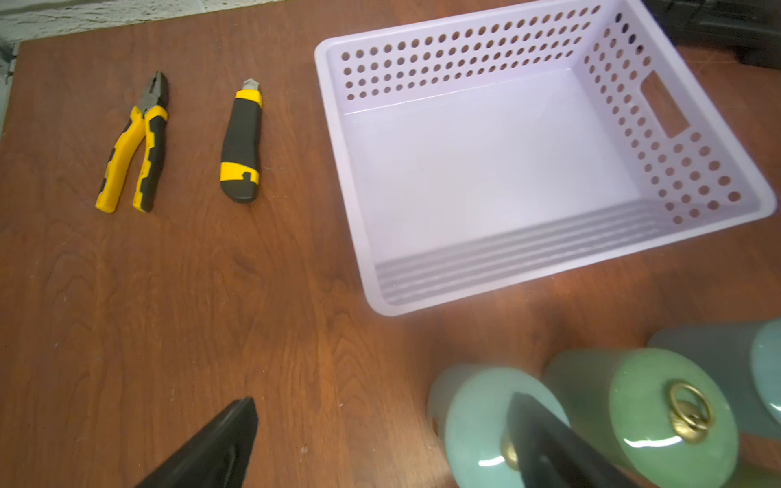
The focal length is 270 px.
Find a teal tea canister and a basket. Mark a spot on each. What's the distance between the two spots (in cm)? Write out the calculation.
Teal tea canister: pixel (470, 395), depth ≈ 17.3 cm
Basket: pixel (538, 148), depth ≈ 32.4 cm
Gap across the image ≈ 23.6 cm
Depth gap = 32.4 - 17.3 = 15.1 cm
Total distance = sqrt(gap across the image^2 + depth gap^2) = sqrt(23.6^2 + 15.1^2) = 28.0 cm
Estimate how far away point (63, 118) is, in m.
0.335
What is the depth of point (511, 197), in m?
0.307
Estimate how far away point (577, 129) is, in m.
0.332
